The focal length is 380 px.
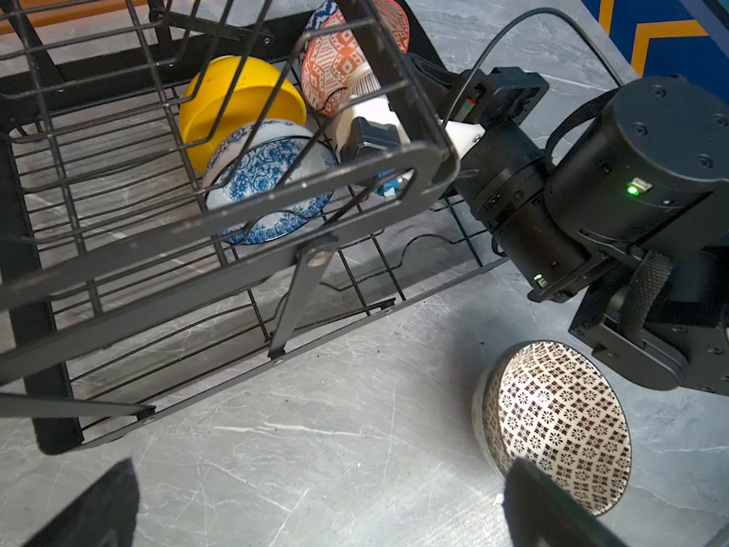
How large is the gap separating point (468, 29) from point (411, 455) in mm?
495

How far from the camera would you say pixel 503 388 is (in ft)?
1.151

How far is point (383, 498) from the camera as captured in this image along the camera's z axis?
32.5 centimetres

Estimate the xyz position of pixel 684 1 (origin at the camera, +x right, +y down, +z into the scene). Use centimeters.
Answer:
(42.8, -34.4, 55.3)

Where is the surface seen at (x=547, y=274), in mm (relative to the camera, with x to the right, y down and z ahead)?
(117, 0, 260)

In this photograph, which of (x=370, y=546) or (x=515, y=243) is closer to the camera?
(x=515, y=243)

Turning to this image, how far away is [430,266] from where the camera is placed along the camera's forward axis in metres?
0.398

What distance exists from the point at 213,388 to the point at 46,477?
13.3 centimetres

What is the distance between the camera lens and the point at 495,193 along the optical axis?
268mm

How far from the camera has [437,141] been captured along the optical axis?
5.09 inches

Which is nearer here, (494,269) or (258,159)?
(258,159)

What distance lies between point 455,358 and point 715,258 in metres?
0.200

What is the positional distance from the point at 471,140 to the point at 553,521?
230 mm

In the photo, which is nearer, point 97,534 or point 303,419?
point 97,534

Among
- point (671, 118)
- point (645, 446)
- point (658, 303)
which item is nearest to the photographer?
point (671, 118)

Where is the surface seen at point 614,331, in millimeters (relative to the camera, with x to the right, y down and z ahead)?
(147, 32, 243)

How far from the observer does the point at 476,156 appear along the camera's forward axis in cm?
27.1

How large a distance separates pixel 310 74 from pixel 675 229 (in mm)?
287

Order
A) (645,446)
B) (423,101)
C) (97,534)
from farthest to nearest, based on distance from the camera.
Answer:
(645,446) → (423,101) → (97,534)

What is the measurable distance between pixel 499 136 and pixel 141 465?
35.3cm

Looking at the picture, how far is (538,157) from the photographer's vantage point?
0.861ft

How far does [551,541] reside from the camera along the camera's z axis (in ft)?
0.281

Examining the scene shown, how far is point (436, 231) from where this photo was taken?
0.410m
